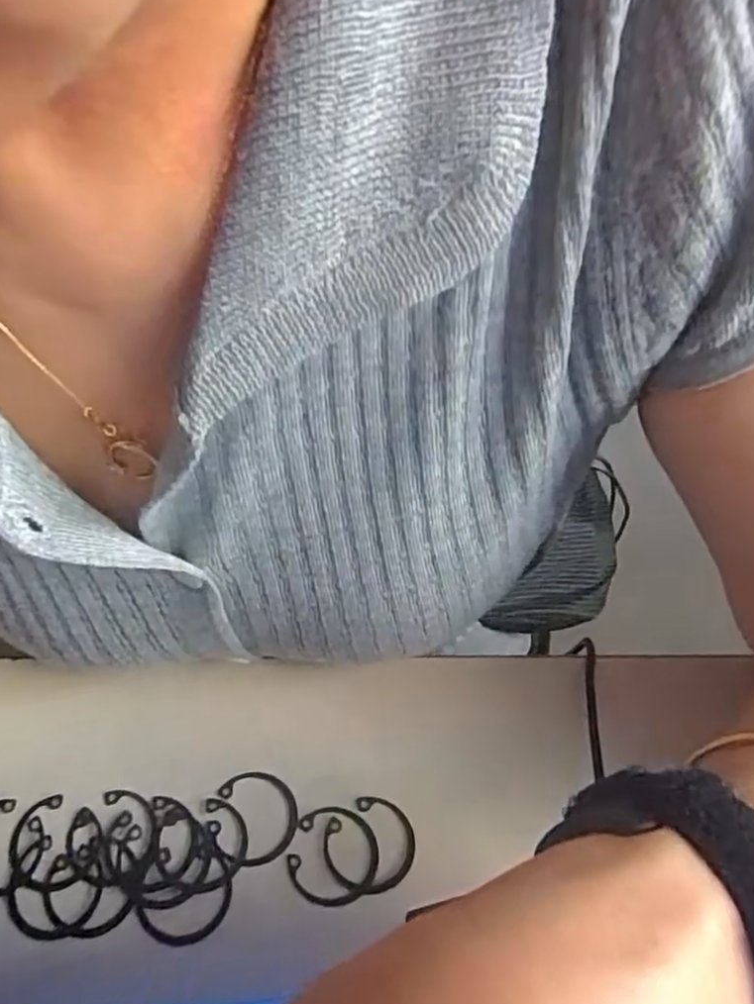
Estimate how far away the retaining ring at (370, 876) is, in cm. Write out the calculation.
Edge pixels: (359, 796), (359, 898)
Real size ≈ 4.0 cm
Size in pixels = 898 - 796 = 102 px
Focal length ≈ 660 px
Distance from the camera = focal length * real size / size in pixels = 660 * 4.0 / 102 = 25.9 cm
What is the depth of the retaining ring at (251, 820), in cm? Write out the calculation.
Edge pixels: (251, 772), (251, 868)
Real size ≈ 3.9 cm
Size in pixels = 868 - 772 = 96 px
Distance from the camera = focal length * real size / size in pixels = 660 * 3.9 / 96 = 26.8 cm
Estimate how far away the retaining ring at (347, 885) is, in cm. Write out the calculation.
Edge pixels: (332, 807), (332, 908)
Real size ≈ 4.0 cm
Size in pixels = 908 - 807 = 101 px
Distance from the camera = focal length * real size / size in pixels = 660 * 4.0 / 101 = 26.1 cm
